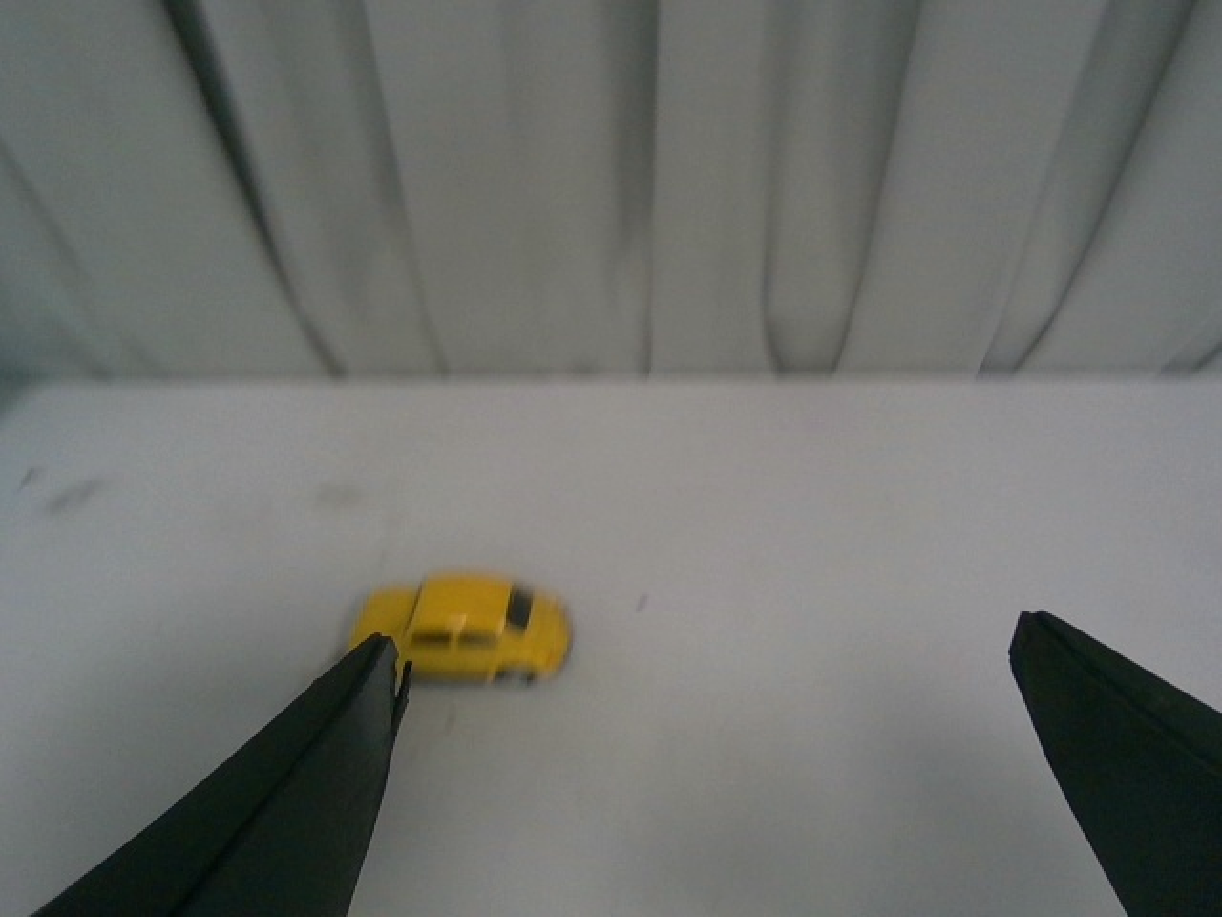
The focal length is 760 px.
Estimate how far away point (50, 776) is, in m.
0.345
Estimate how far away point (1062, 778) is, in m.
0.090
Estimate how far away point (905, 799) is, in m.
0.317
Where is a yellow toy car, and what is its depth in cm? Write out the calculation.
Pixel: (461, 625)
Opposite edges: (358, 624), (570, 629)
Size in pixels = sqrt((570 - 358)**2 + (629 - 624)**2) = 212 px
Physical size ~ 10.4 cm
Distance from the camera = focal length * physical size / size in pixels = 760 * 10.4 / 212 = 37.3 cm
